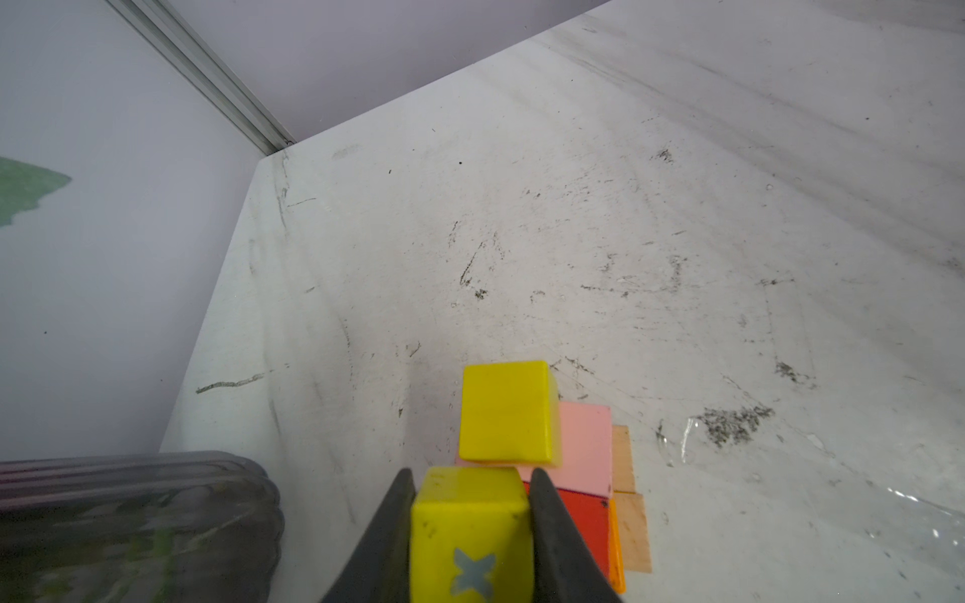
> If the yellow cube at pixel (506, 412) is ranked as less distant from the camera than the yellow block at pixel (470, 526), is that ranking wrong or correct?
wrong
> If a flash went off at the camera, which object would its light reach last, the yellow cube at pixel (506, 412) or the yellow block at pixel (470, 526)?
the yellow cube
